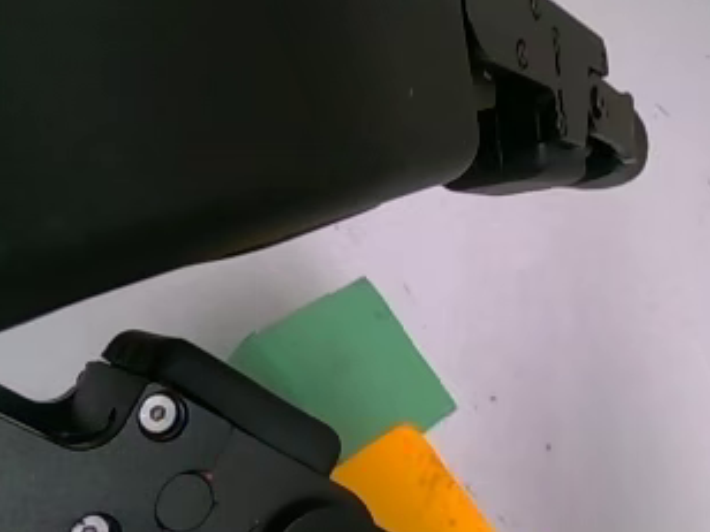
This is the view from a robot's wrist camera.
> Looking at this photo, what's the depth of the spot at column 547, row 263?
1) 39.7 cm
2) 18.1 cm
1)
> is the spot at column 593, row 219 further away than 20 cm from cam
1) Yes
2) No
1)
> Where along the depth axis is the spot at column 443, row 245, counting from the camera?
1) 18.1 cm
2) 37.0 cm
2)
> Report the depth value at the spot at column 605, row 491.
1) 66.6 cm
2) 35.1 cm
2)
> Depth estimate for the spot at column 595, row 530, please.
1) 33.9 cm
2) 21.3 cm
1)
